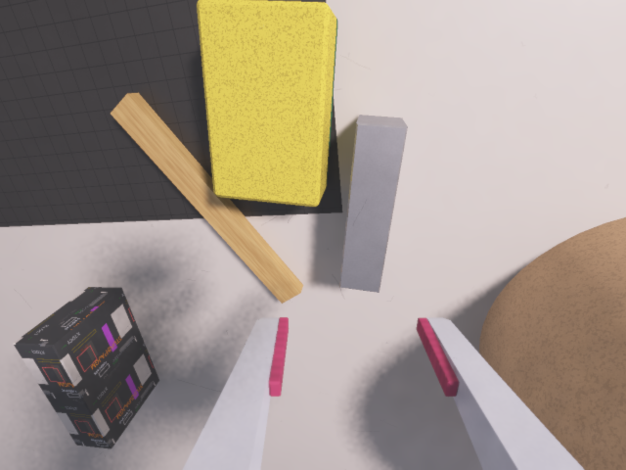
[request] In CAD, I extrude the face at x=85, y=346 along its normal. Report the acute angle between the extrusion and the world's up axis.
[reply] 90 deg.
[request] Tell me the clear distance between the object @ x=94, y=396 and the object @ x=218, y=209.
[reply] 0.113 metres.
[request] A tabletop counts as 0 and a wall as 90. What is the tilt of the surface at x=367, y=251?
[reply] 0 deg.
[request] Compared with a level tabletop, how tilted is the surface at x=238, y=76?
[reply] 0 deg.
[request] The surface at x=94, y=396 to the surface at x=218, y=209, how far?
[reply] 0.169 metres.
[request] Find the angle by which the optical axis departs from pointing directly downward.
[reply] 27 deg.
